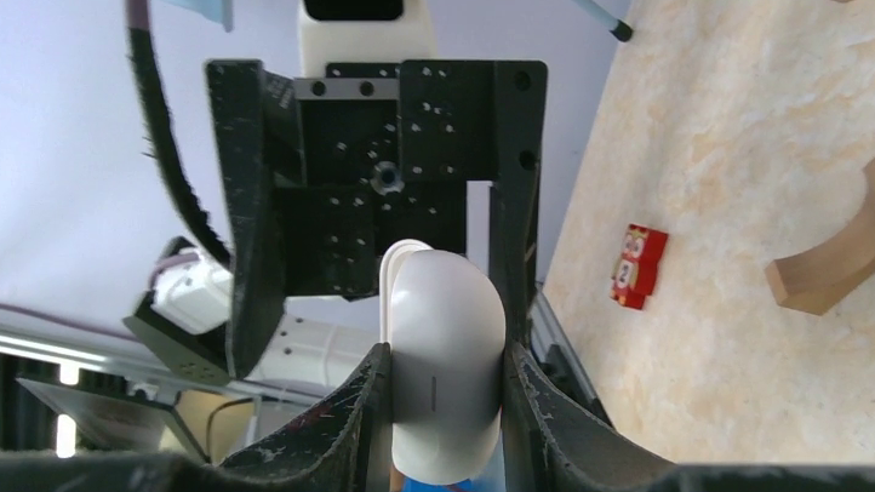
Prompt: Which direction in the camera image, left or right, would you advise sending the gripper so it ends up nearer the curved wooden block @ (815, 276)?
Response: right

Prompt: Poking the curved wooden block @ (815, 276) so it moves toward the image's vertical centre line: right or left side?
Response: right

